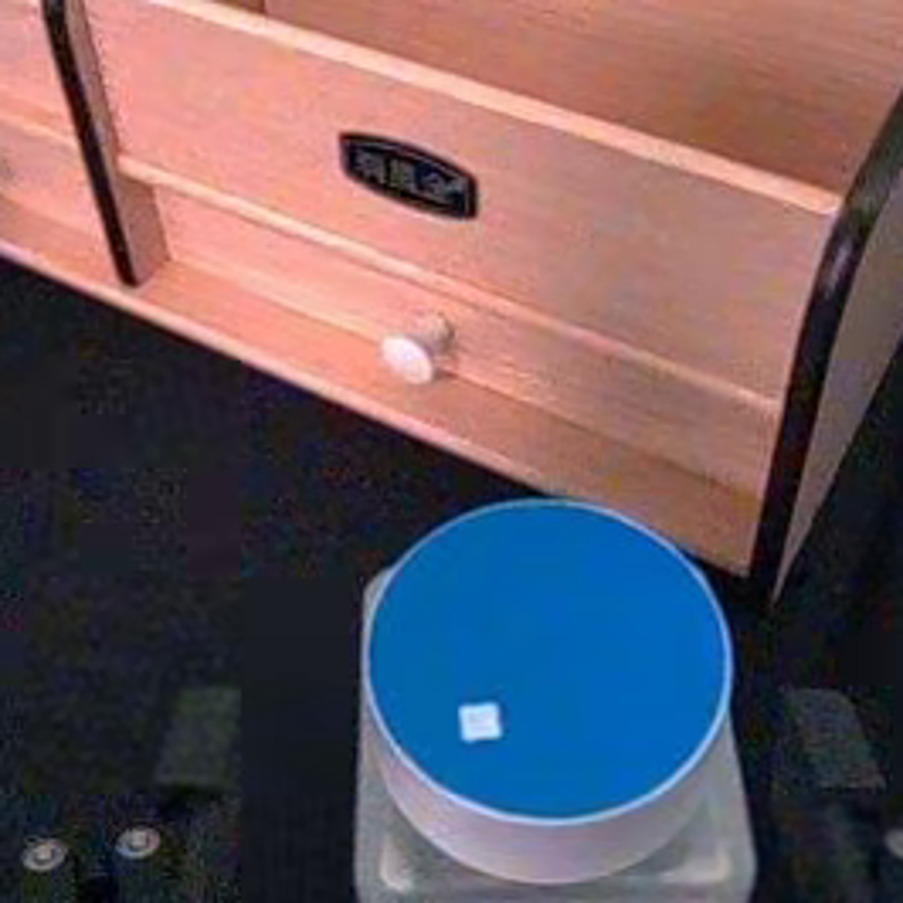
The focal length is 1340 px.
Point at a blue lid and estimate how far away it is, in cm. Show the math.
Pixel: (544, 643)
Opposite edges: (367, 641), (728, 681)
Apparent size = √((728 - 367)² + (681 - 641)²) = 363 px
Actual size ≈ 5.1 cm
Distance from the camera = focal length × actual size / apparent size = 1340 × 5.1 / 363 = 18.8 cm
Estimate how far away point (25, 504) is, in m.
0.287
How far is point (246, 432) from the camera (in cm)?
29.9
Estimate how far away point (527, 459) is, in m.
0.283
